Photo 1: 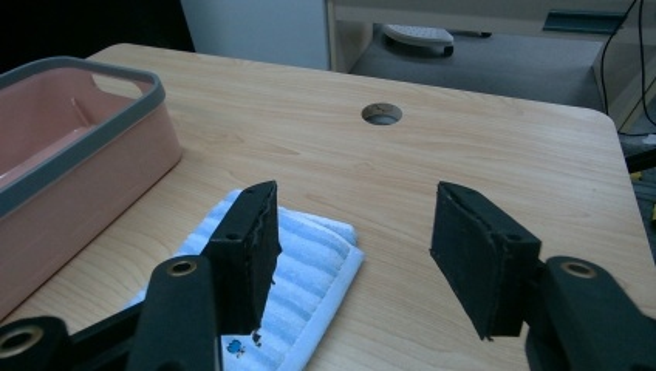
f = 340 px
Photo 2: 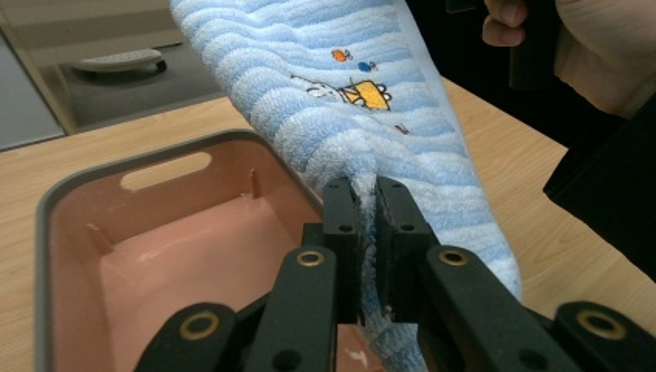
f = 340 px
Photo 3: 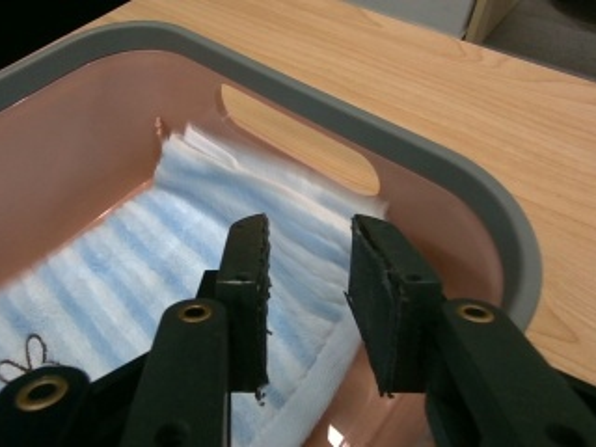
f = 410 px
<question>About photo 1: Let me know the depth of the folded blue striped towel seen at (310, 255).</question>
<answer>Looks like 25.0 cm.</answer>
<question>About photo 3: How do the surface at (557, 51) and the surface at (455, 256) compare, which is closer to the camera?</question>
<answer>The surface at (455, 256) is closer to the camera.</answer>
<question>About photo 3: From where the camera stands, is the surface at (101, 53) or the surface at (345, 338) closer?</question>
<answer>The surface at (345, 338).</answer>
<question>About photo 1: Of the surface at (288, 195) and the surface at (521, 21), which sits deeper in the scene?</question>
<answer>That's the surface at (521, 21).</answer>
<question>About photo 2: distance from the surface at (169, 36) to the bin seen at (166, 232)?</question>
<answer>About 123.0 cm apart.</answer>
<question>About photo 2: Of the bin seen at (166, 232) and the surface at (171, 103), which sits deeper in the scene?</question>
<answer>The more distant is the surface at (171, 103).</answer>
